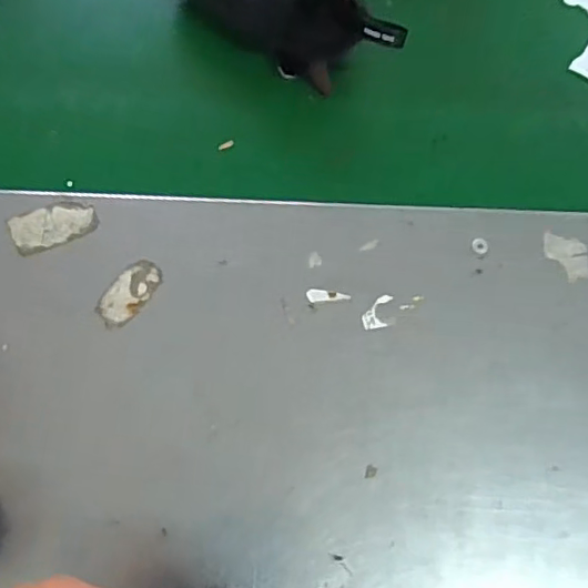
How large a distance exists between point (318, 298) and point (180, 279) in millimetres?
78

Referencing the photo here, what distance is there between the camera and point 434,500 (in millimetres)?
326

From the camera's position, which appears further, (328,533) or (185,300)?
(185,300)

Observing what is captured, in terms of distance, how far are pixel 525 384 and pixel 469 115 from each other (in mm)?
188

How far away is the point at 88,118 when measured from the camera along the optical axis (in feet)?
1.35

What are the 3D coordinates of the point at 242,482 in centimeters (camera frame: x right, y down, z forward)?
(-2.6, 9.5, 32.0)

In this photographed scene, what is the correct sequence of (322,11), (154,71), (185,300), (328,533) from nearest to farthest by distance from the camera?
1. (328,533)
2. (185,300)
3. (322,11)
4. (154,71)

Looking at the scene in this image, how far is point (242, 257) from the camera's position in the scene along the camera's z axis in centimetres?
36.1

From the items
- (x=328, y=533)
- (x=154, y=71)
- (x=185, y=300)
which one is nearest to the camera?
(x=328, y=533)

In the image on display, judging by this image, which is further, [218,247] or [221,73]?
[221,73]

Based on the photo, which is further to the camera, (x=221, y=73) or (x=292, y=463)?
(x=221, y=73)

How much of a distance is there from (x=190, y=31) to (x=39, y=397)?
0.28 m

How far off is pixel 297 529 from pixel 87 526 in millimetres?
103

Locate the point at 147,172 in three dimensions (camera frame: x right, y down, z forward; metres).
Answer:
(-0.095, -0.078, 0.405)

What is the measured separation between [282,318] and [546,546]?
17.4cm

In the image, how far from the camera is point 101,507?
1.002ft

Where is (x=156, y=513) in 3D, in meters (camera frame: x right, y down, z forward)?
(-0.068, 0.109, 0.309)

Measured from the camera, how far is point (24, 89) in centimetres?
41.3

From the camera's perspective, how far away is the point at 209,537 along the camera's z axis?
1.010 ft

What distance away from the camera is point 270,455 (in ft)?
1.07

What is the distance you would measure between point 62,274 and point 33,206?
4.6 cm

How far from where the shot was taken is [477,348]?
0.36 meters

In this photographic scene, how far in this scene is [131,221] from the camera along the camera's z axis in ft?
1.18
